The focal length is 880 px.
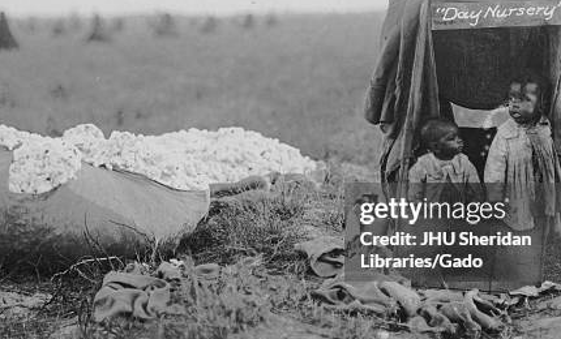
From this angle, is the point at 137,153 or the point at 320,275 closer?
the point at 320,275

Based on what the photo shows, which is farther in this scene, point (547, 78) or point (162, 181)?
point (162, 181)

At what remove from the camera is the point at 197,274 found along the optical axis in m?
4.85

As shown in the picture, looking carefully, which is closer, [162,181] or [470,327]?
[470,327]

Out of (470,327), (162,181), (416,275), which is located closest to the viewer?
(470,327)

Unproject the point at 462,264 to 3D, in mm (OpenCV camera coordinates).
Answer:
(1060, 551, 5147)

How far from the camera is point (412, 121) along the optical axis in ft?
16.8

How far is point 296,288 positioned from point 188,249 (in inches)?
53.7

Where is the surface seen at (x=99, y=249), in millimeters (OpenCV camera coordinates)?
(-1141, 507, 5556)

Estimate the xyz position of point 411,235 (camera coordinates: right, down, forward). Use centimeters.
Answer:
(78, 39, 526)

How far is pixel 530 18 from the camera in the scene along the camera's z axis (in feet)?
16.1

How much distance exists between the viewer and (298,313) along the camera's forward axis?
14.4 ft

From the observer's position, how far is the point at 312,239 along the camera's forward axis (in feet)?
19.2

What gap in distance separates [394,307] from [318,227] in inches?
68.4

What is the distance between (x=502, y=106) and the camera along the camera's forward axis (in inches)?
199

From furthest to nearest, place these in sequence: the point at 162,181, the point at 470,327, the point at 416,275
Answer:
the point at 162,181 → the point at 416,275 → the point at 470,327

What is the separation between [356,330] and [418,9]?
2.01 meters

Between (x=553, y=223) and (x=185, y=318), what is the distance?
2.32 meters

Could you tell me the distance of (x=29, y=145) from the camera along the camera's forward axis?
5889mm

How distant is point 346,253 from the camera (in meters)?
5.31

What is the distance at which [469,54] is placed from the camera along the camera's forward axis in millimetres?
5036

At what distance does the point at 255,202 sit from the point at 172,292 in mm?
2113

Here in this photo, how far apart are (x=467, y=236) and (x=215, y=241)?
1842mm
